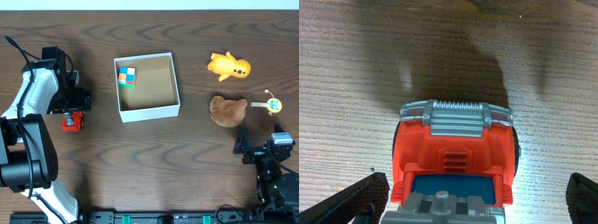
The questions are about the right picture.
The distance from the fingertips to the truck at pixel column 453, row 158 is 1.7 centimeters.
